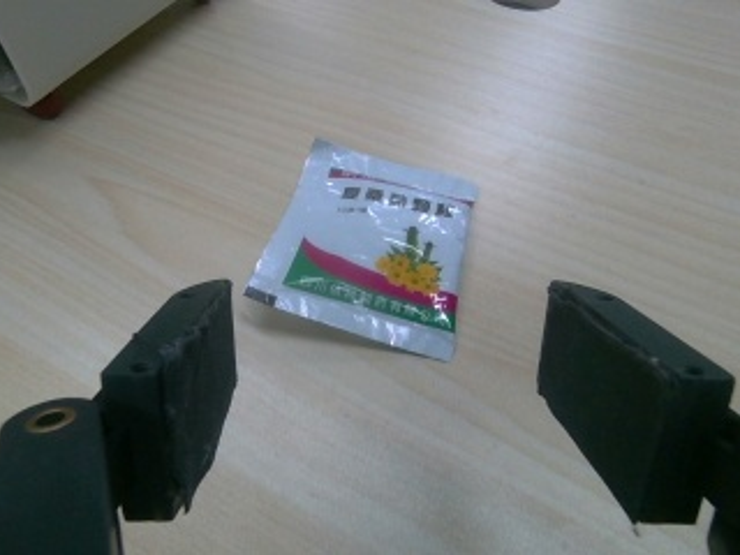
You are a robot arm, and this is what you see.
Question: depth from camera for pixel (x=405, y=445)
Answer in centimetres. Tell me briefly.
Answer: Looking through the camera, pixel (x=405, y=445) is about 14.7 centimetres away.

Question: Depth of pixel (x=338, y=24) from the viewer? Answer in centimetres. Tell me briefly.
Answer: The distance from the camera to pixel (x=338, y=24) is 28.1 centimetres.

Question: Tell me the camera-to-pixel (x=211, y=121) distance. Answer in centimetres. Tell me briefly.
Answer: Pixel (x=211, y=121) has a depth from the camera of 22.5 centimetres.

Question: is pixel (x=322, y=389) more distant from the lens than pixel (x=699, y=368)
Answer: yes

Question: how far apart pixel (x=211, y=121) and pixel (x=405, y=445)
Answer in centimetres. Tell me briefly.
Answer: Taking depth into account, pixel (x=211, y=121) and pixel (x=405, y=445) are 16.5 centimetres apart.

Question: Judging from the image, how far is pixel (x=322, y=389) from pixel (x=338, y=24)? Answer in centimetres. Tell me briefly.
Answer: The distance from pixel (x=322, y=389) to pixel (x=338, y=24) is 21.8 centimetres.

